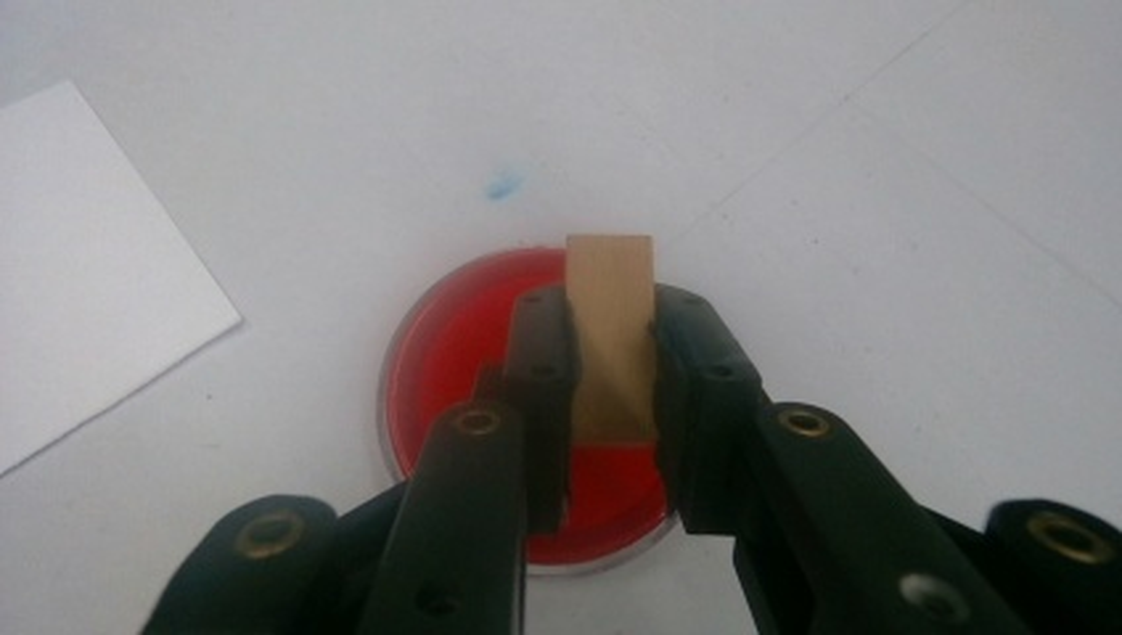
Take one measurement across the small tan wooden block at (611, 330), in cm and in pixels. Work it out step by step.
True size ≈ 3.5 cm
Edges: (609, 235), (614, 442)
Apparent size = √((614 - 609)² + (442 - 235)²) = 207 px
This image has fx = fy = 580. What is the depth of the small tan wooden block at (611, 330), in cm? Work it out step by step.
Distance = focal length × true size / apparent size = 580 × 3.5 / 207 = 9.8 cm
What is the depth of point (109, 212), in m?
0.16
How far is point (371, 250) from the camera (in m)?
0.16
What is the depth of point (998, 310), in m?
0.17
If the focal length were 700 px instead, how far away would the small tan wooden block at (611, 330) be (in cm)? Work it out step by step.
Distance = focal length × true size / apparent size = 700 × 3.5 / 207 = 11.8 cm
